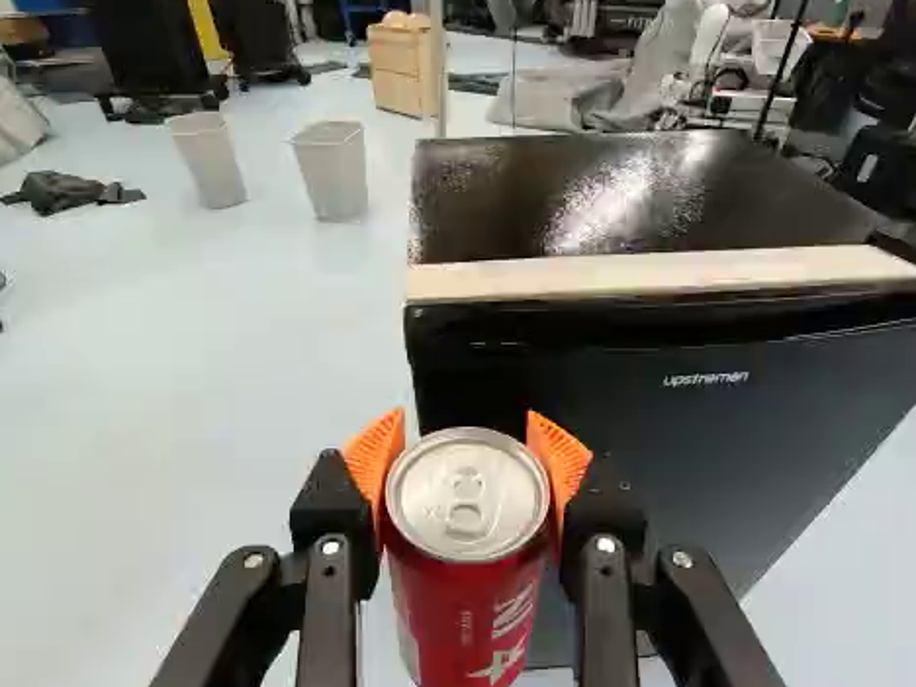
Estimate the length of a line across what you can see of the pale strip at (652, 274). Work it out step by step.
Actual size ≈ 42.6 cm
Edge pixels: (405, 284), (912, 264)
Size in pixels = sqrt((912 - 405)^2 + (284 - 264)^2) = 507 px
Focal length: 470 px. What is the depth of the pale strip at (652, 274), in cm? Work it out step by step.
Distance = focal length * actual size / size in pixels = 470 * 42.6 / 507 = 39.5 cm
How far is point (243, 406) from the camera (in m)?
1.339
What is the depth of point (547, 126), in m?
3.300
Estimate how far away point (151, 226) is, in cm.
220.8
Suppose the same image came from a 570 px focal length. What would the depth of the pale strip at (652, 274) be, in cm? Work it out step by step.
Distance = focal length * actual size / size in pixels = 570 * 42.6 / 507 = 47.9 cm
